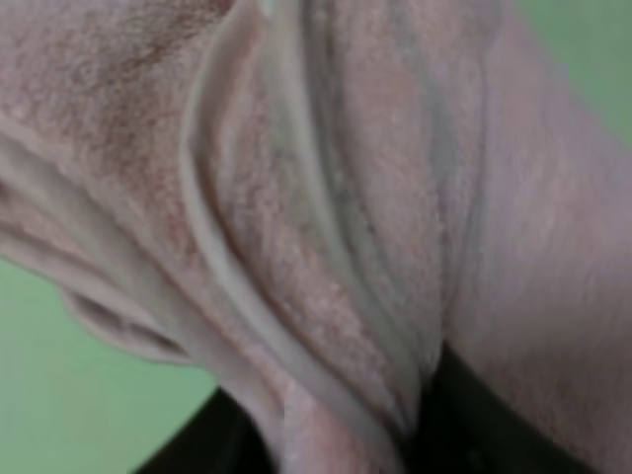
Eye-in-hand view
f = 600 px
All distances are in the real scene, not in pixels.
Distance, the spot at pixel (605, 28) to the spot at pixel (615, 59)?
0.013 m
Say how far the spot at pixel (18, 439) is from the spot at pixel (97, 445).
a. 0.028 m
b. 0.124 m
c. 0.046 m
d. 0.076 m
a. 0.028 m
Range to the spot at pixel (37, 425)?
a. 0.459 m
b. 0.985 m
c. 0.214 m
d. 0.099 m
c. 0.214 m
camera to the spot at pixel (47, 453) distance pls
a. 0.324 m
b. 0.093 m
c. 0.141 m
d. 0.213 m
d. 0.213 m
Between the spot at pixel (47, 453) and the spot at pixel (138, 457), how far is it?
a. 0.017 m
b. 0.032 m
c. 0.113 m
d. 0.060 m
b. 0.032 m
What's the camera depth reading for the spot at pixel (615, 59)?
a. 0.955 m
b. 1.968 m
c. 0.463 m
d. 0.225 m
d. 0.225 m
i need the depth for the spot at pixel (138, 457)
a. 0.215 m
b. 0.384 m
a. 0.215 m
